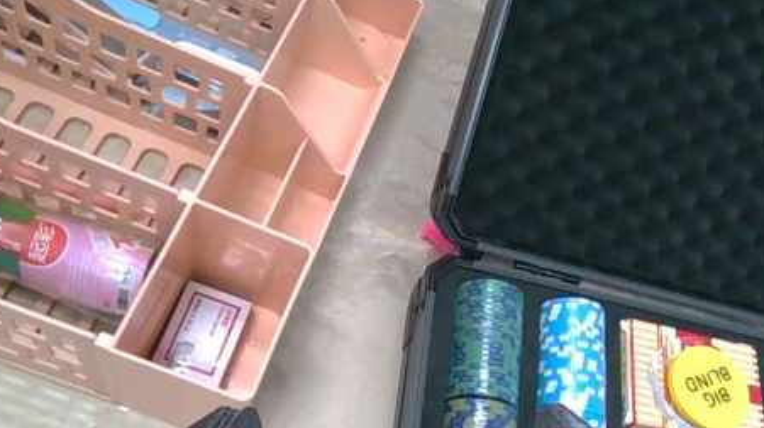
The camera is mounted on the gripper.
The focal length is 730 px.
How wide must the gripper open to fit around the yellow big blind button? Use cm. 5.0 cm wide.
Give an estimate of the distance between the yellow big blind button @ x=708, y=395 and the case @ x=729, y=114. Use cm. ~17.6 cm
